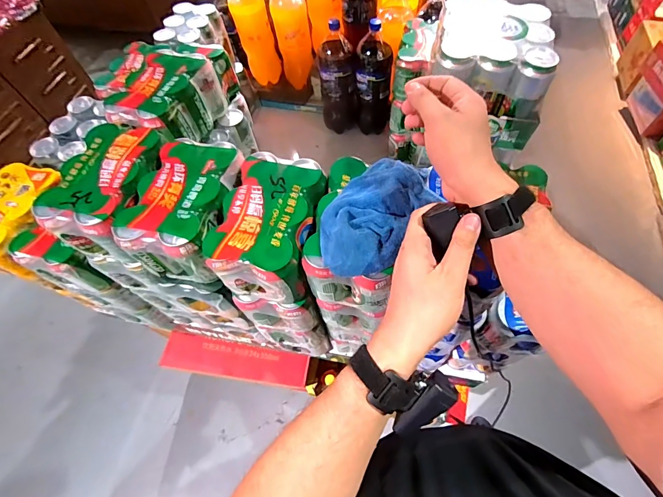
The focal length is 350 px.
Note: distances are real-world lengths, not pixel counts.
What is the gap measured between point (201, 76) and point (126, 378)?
1636 mm

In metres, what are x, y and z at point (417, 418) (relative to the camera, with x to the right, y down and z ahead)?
(0.086, 0.167, 0.344)

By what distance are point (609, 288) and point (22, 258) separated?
0.845 meters

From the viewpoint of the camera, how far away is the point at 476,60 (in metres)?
0.559

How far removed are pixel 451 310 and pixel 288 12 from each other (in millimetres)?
1121

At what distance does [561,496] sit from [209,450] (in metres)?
1.593

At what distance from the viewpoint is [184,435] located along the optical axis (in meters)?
1.559

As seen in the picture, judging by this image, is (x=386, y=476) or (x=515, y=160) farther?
(x=515, y=160)

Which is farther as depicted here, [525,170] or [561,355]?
[525,170]

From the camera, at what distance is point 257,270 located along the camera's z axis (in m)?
0.456

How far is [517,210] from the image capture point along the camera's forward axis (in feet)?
1.061

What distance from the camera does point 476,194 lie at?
1.119 feet

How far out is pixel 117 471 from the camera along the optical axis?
5.129ft

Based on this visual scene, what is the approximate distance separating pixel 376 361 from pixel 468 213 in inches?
6.65

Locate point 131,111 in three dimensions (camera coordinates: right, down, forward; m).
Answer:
(-0.346, -0.240, 0.639)

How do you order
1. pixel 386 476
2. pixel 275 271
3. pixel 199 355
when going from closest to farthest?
pixel 386 476
pixel 275 271
pixel 199 355

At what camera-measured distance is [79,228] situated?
528 millimetres

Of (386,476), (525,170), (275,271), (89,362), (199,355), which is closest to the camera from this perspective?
(386,476)

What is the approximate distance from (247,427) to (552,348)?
1540mm

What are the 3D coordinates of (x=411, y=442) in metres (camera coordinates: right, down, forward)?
(0.096, 0.229, 0.416)

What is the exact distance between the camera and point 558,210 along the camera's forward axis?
205.8cm

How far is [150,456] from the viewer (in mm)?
1590

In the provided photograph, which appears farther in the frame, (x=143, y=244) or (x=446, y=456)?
(x=143, y=244)
